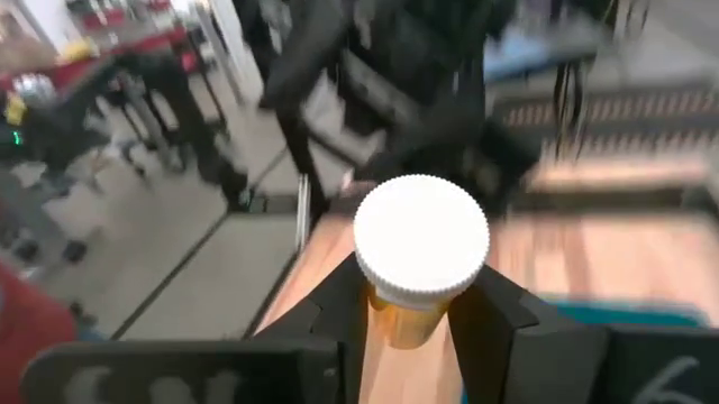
Where along the depth axis is the spot at pixel (129, 283), counting from the camera? Measure in centimeters. Round it. Tell me briefly.
Answer:
Measured from the camera, the spot at pixel (129, 283) is 233 cm away.
Where along the depth axis is the spot at pixel (379, 76), counting from the camera? Measure in centimeters. Round it. Tell me briefly.
Answer:
Measured from the camera, the spot at pixel (379, 76) is 20 cm away.
Where along the depth axis is the spot at pixel (319, 269), counting from the camera? Measure in centimeters. Round it. Tell me briefly.
Answer:
Measured from the camera, the spot at pixel (319, 269) is 74 cm away.
